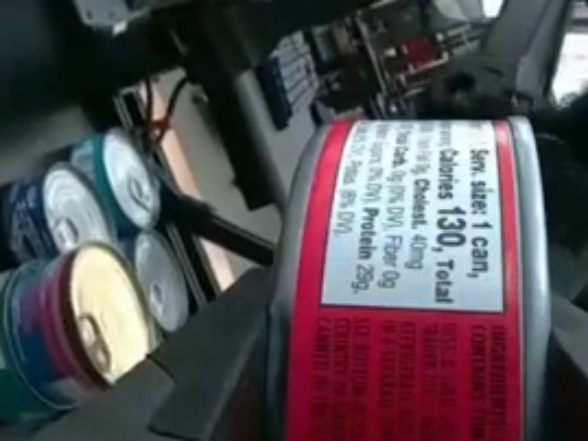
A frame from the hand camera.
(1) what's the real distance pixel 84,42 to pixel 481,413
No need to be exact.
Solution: 0.61 m
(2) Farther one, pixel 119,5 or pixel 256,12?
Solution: pixel 119,5
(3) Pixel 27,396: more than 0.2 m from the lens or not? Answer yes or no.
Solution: yes
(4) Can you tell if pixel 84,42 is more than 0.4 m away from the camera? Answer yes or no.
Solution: yes
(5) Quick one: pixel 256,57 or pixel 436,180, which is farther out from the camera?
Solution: pixel 256,57
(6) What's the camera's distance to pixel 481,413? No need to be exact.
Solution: 0.08 m
